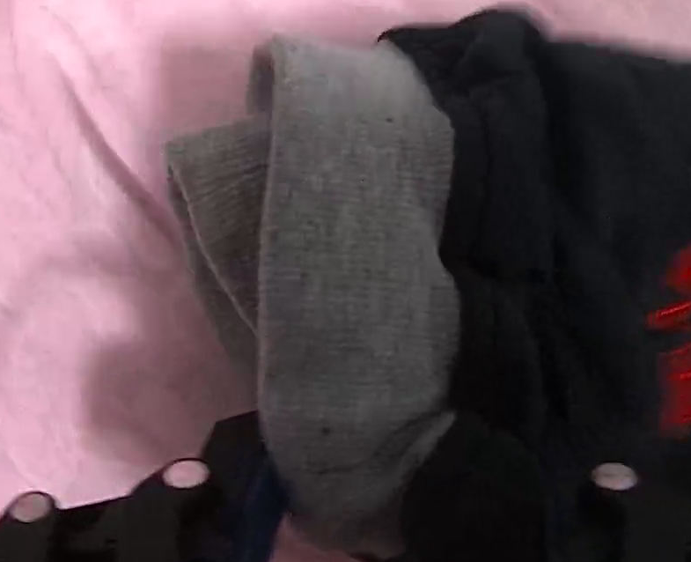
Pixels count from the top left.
Which one is less deep in the scene, the point at (135, 262) or the cuff at pixel (356, 240)? Tell me briefly.
Answer: That would be the cuff at pixel (356, 240).
How far away from the viewer does the pants at pixel (662, 222) sit? Tell me briefly.
Answer: Its depth is about 0.125 meters.
Which sits further from the lens, the point at (194, 495) or the point at (484, 33)? Tell me briefly.
Answer: Probably the point at (484, 33).
Tell me how far into the scene the point at (54, 420) sits, measured from the camera. Tell me briefly.
Answer: The depth is 0.137 meters.
Compared with the point at (569, 410), is the point at (586, 543) closer to the camera? Answer yes or no.
Answer: yes
How far does the camera sit from the point at (78, 466)? Tell me briefly.
Answer: Depth: 0.136 meters.
Determine the distance from the cuff at pixel (356, 240) to the pants at pixel (662, 222). Tell me briefly.
Answer: It comes to 0.091 meters.
